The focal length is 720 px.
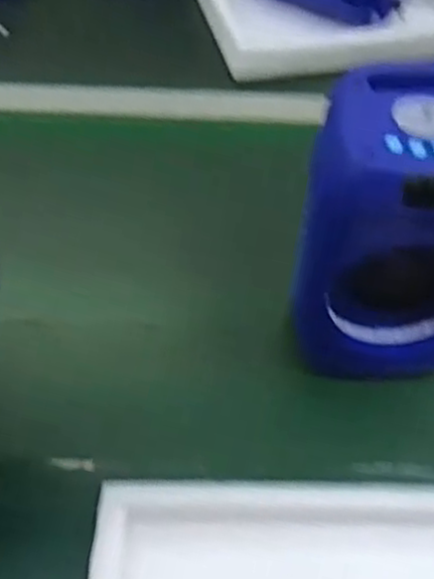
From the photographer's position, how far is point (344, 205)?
23.78 inches

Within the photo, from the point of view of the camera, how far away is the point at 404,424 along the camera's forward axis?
784mm

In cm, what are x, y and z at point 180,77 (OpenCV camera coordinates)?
(-5.8, -33.4, 124.8)

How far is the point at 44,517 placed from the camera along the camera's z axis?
613mm

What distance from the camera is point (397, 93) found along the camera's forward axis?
0.646 meters

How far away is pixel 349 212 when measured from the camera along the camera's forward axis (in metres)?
0.604

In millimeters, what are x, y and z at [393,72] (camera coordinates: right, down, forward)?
(157, -187, 676)

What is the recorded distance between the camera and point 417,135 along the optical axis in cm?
59.2

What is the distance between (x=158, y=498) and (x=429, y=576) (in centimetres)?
23.8

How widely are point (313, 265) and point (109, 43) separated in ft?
2.363

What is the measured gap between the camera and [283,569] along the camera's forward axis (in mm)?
576

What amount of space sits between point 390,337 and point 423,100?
21.8 cm

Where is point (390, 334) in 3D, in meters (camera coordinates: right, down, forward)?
(0.173, 0.046, 0.717)

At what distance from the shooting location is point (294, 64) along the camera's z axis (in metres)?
1.056

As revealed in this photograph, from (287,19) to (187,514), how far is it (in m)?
0.757

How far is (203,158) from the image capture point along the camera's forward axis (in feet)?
2.160
